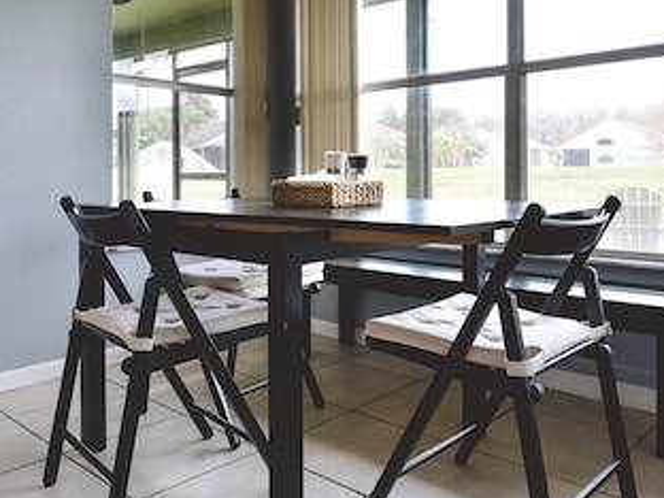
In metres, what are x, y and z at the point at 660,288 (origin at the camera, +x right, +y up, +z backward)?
(1.37, -0.15, -2.60)

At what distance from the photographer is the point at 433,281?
9.58 ft

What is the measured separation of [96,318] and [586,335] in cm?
138

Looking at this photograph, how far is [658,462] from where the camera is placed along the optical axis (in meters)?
2.20

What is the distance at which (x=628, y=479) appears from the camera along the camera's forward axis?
1780 mm

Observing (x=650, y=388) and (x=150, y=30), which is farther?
(x=150, y=30)

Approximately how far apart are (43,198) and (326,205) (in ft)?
5.73

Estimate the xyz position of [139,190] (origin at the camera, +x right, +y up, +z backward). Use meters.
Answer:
(-1.08, 0.34, -3.48)

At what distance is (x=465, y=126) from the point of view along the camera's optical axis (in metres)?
3.34

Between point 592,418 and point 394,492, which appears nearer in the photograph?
point 394,492

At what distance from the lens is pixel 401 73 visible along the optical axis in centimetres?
354

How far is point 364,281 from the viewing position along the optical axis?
3.20m

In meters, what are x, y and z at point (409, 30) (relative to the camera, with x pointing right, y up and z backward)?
(0.46, 1.28, -3.50)

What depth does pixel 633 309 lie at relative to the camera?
2.31m

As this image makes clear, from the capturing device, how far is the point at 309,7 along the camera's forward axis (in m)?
3.81

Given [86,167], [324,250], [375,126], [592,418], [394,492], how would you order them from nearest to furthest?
[324,250]
[394,492]
[592,418]
[86,167]
[375,126]

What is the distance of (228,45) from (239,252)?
2587 mm

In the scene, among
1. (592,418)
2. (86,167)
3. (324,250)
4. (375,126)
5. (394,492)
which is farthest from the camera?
(375,126)

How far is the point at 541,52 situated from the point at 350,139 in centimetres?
122

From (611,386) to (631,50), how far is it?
1.67 metres

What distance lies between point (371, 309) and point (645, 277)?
1509 mm

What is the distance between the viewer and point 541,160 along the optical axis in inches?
120

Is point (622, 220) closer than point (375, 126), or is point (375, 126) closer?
point (622, 220)
